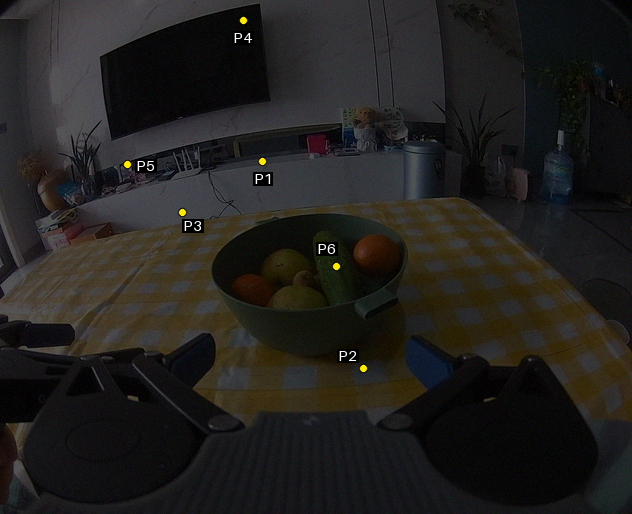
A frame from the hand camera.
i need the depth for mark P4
131 cm.
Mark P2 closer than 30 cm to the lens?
Yes.
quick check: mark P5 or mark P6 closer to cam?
Mark P6.
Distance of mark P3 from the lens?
180 cm.
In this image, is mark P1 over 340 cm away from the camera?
No.
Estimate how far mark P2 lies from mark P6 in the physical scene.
10 cm.
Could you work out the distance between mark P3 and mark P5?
74 cm.
